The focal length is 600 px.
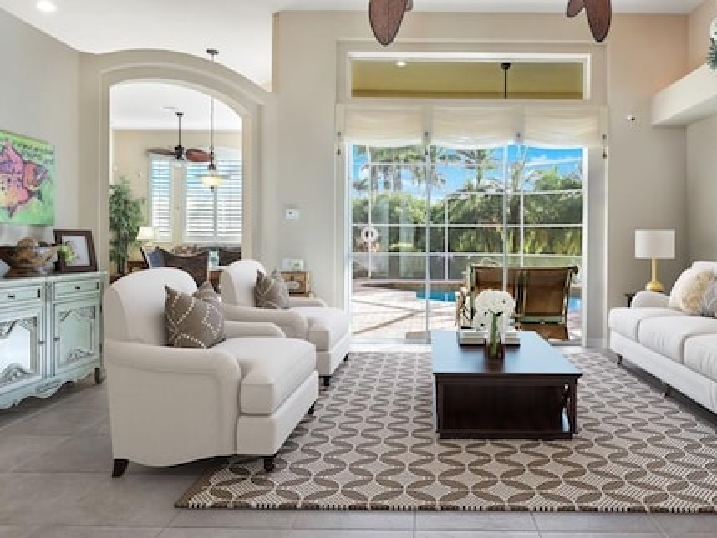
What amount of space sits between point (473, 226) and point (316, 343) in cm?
295

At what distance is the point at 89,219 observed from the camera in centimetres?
566

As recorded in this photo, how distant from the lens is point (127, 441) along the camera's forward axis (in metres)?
3.21

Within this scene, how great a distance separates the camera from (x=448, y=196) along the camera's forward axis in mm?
6982

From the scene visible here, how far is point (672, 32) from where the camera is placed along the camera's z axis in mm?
6249

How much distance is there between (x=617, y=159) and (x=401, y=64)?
2.69 metres

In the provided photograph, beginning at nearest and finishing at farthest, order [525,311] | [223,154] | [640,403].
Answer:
[640,403] < [525,311] < [223,154]

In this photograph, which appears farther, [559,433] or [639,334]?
[639,334]

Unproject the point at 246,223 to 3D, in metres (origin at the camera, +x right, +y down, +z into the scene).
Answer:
(-1.20, -0.51, 6.72)

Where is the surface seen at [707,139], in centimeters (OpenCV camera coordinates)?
(366, -136, 586)

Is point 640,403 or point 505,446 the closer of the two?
point 505,446

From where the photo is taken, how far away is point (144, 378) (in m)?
3.16

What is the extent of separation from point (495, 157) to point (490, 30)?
4.65ft

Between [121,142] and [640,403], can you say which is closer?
[640,403]

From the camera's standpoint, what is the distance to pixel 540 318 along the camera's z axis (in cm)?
623

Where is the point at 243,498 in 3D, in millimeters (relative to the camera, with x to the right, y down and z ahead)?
(-518, 1054, 2871)

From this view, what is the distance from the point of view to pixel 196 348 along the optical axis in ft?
11.0

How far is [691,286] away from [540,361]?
2280 mm

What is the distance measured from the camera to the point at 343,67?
266 inches

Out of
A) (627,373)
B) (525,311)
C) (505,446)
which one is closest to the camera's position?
(505,446)

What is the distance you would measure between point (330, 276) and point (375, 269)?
63 cm

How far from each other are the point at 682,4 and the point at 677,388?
4.28 metres

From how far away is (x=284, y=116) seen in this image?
675 centimetres
